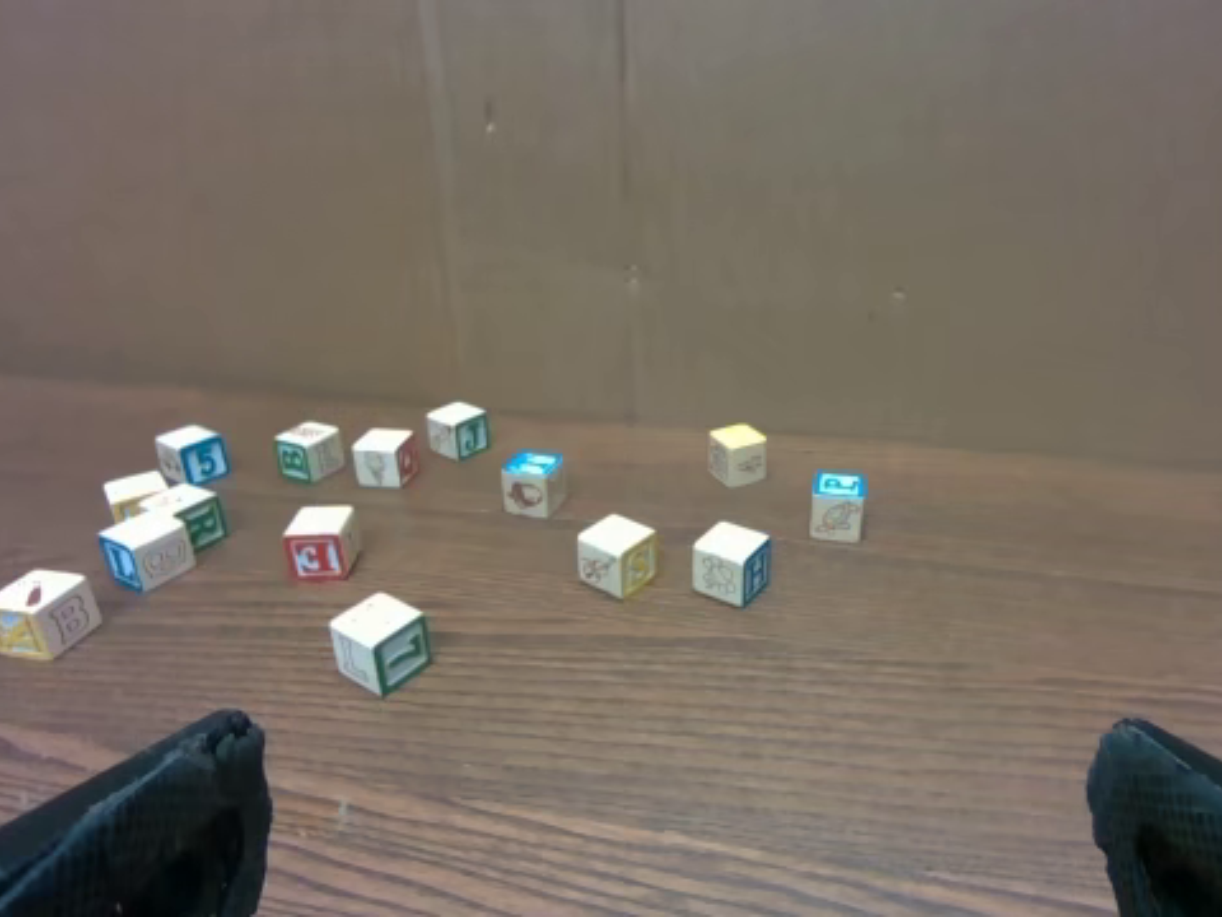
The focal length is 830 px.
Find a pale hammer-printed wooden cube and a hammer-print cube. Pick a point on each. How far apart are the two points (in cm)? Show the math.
Pale hammer-printed wooden cube: pixel (39, 612), depth ≈ 38.1 cm
Hammer-print cube: pixel (324, 533), depth ≈ 44.2 cm
Gap in the image plane ≈ 11.0 cm
Depth gap = 44.2 − 38.1 = 6.1 cm
Distance = √(gap in the image plane² + depth gap²) = √(11.0² + 6.1²) = 12.6 cm
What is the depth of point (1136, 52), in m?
0.49
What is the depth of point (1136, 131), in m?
0.51
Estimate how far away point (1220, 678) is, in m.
0.38
